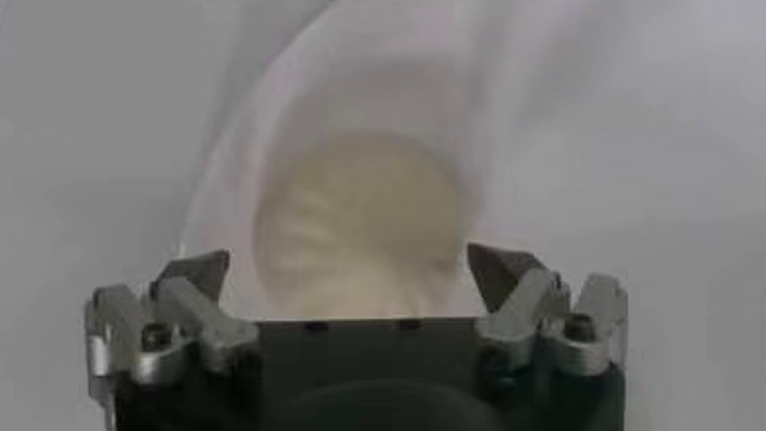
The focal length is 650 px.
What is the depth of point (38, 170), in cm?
28.0
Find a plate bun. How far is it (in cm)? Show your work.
Position in the image: (359, 223)
Edge pixels: (256, 225), (465, 225)
Size in pixels = 465 - 256 = 209 px
Actual size ≈ 7.8 cm
Depth = focal length · actual size / size in pixels = 650 · 7.8 / 209 = 24.3 cm
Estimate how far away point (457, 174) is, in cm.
26.9
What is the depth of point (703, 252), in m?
0.262
